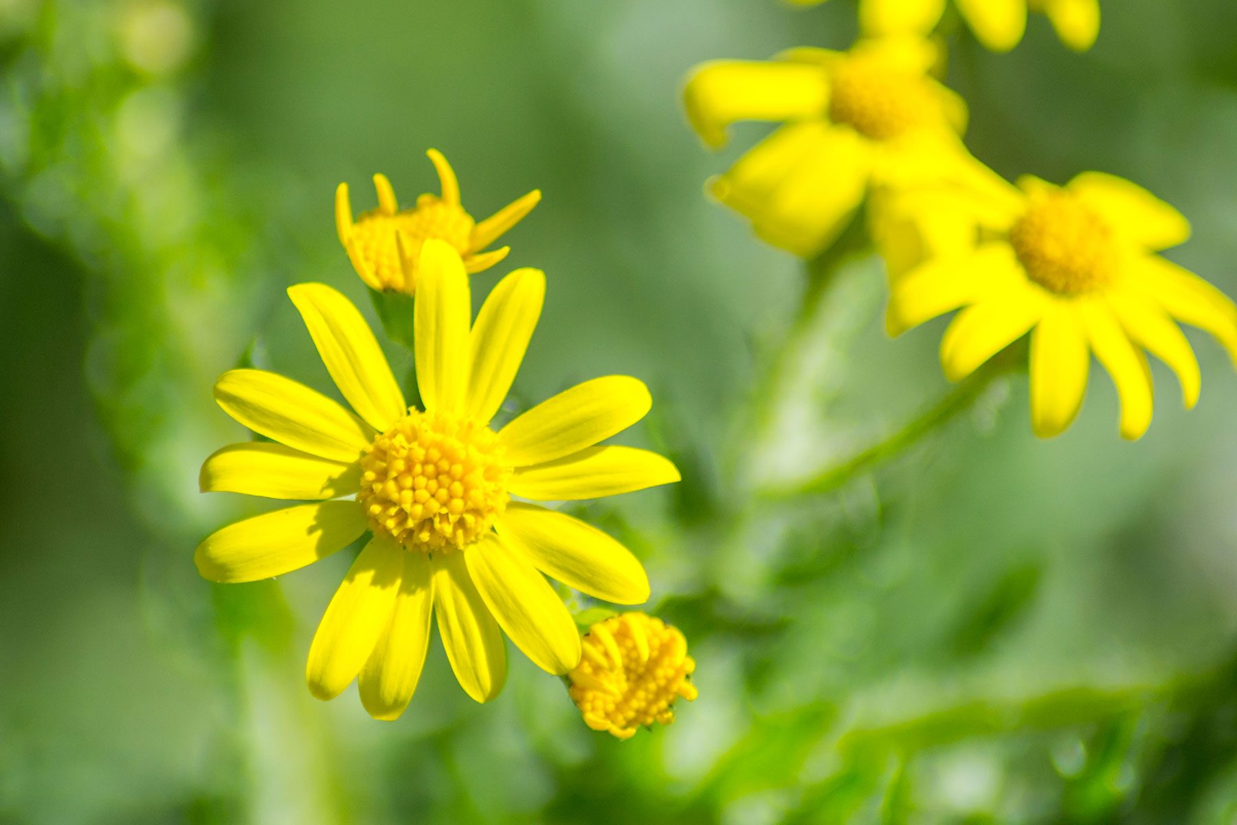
**Question:** Give me the depth of the spot at pixel (x=785, y=536). A rough figure will do. Tell me briefly.
**Answer:** Somewhere near 4 inches.

**Question:** Any idea how far the yellow ray petal seen at (x=594, y=474) is from the spot at pixel (x=153, y=212)? A rough figure will do. Tell me briefly.
**Answer:** Around 2 inches, point to point.

**Question:** Estimate the distance from the camera to the green stem seen at (x=902, y=436). A rough figure will do. Tell me briefly.
**Answer:** About 4 inches.

**Question:** depth of the yellow ray petal seen at (x=594, y=474)
A rough figure will do. Tell me briefly.
**Answer:** Close to 3 inches.

**Question:** Distance of the yellow daisy flower seen at (x=429, y=491) from the lens? A rough figure will do. Tell me briefly.
**Answer:** Looks like 3 inches.

**Question:** Which lies at the greater depth: the spot at pixel (x=308, y=542) or the spot at pixel (x=153, y=212)? Answer in a sentence.
**Answer:** It's the spot at pixel (x=153, y=212).

**Question:** Estimate how far from the lens the spot at pixel (x=992, y=293) is. A rough figure will do. Tell me briefly.
**Answer:** Close to 3 inches.

